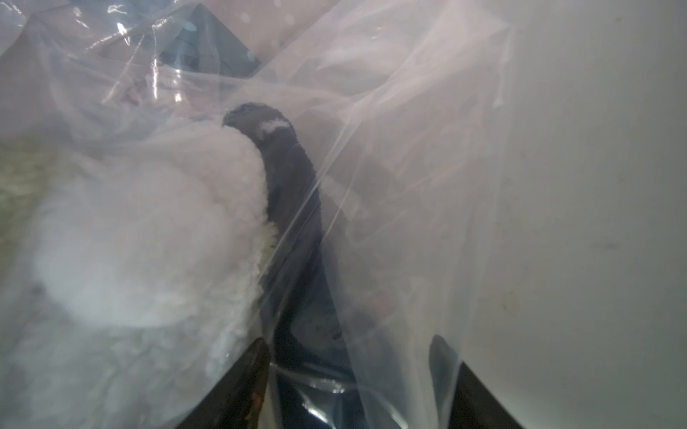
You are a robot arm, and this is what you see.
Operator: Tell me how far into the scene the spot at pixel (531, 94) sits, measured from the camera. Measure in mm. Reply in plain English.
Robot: Seen from the camera, the spot at pixel (531, 94) lies at a depth of 101 mm.
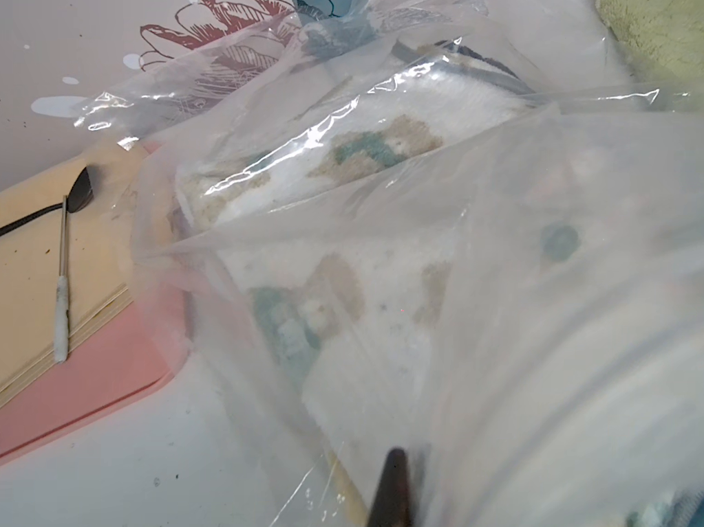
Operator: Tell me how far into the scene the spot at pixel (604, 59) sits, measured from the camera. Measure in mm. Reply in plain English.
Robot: Seen from the camera, the spot at pixel (604, 59) lies at a depth of 412 mm.
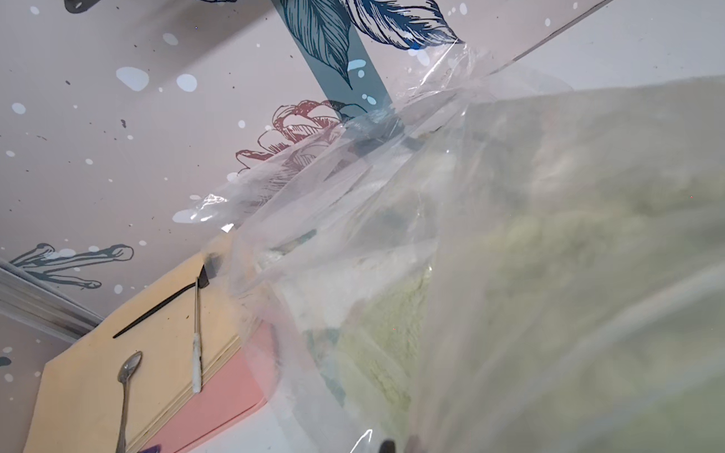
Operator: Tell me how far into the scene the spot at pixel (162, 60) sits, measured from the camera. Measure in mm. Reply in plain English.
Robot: Seen from the camera, the spot at pixel (162, 60) lies at a depth of 508 mm.
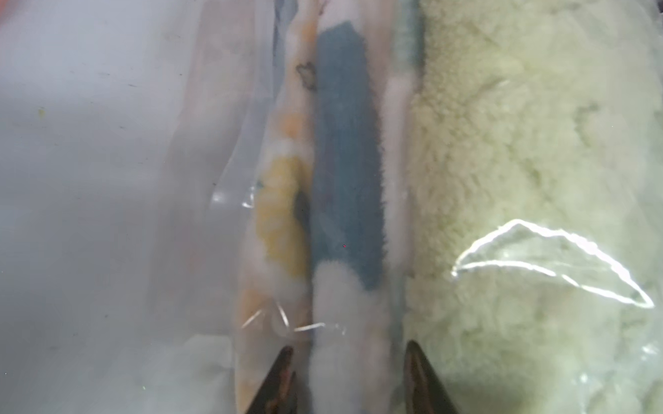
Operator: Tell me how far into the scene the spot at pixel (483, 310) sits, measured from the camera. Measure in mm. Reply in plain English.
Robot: Seen from the camera, the spot at pixel (483, 310) lies at a depth of 86 mm.
